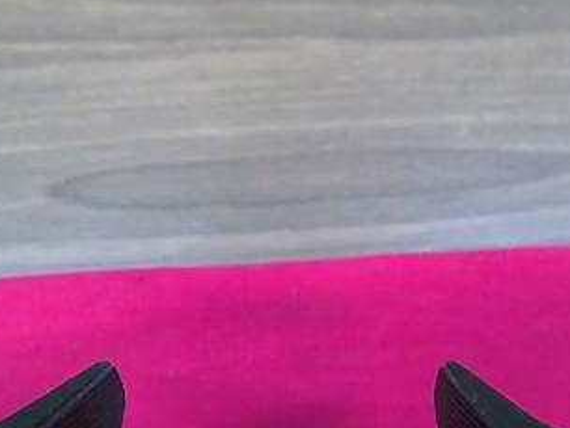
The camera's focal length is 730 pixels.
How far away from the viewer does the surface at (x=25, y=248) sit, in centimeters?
20.0cm from the camera.

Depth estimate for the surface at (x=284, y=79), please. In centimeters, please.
21.4cm, roughly.

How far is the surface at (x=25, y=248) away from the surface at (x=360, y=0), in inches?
That's roughly 4.7in.

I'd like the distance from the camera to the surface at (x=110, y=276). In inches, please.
I'd estimate 7.7in.

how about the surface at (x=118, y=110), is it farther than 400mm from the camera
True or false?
false

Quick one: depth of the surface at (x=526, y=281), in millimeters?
The camera is 196mm from the surface at (x=526, y=281).

